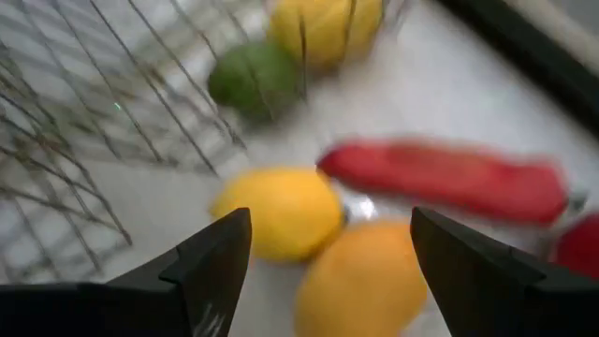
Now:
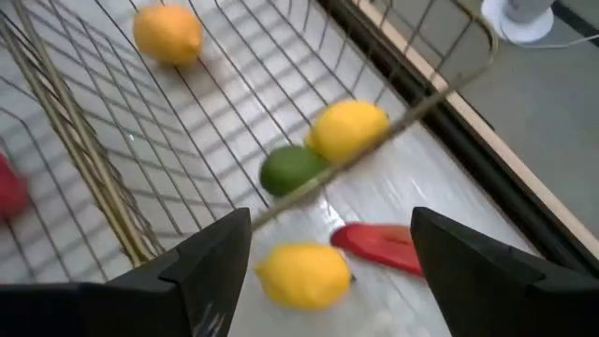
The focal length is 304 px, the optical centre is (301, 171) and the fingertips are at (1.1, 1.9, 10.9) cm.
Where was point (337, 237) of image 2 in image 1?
[325, 162]
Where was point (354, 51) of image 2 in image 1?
out of view
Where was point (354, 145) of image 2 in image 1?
[335, 38]
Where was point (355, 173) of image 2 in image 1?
[347, 79]
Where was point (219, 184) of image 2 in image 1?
[172, 115]
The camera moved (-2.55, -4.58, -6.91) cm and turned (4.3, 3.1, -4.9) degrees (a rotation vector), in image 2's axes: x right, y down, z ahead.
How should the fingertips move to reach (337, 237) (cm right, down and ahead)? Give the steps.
Same point in image 1: (325, 162)
Lens distortion: small
Without the rotation = (325, 162) rotated by (-4.3, -3.1, 4.9) degrees = (308, 186)
Shift in y = 186 - 237 = -51 px
Pixels from centre = 186 - 171 = 15 px
Depth = (focal length * move down - pixels from centre * move ahead) / shift = (304 * (-4.58) - 15 * (-6.91)) / (-51) = (-1392.32 - (-103.65)) / (-51) = -1288.67 / (-51) = 25.3 cm
Right of the camera = (x - centre x) * depth / focal length = (337 - 301) * 25.3 / 304 = 3.0 cm
Down from the camera = (y - centre y) * depth / focal length = (237 - 171) * 25.3 / 304 = 5.5 cm
Offset = (right, down, depth) - fingertips = (3.0, 5.5, 25.3) - (1.1, 1.9, 10.9) = (1.9, 3.6, 14.4) cm
Between the fingers? no
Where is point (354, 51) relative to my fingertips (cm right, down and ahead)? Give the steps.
Same point in image 1: out of view, so can't triangulate
Depth: about 32.4 cm
Right of the camera = (x - centre x) * depth / focal length = (354 - 301) * 32.4 / 304 = 5.6 cm
Down from the camera = (y - centre y) * depth / focal length = (51 - 171) * 32.4 / 304 = -12.8 cm
Offset = (right, down, depth) - fingertips = (5.6, -12.8, 32.4) - (1.1, 1.9, 10.9) = (4.5, -14.7, 21.5) cm
Between the fingers? no
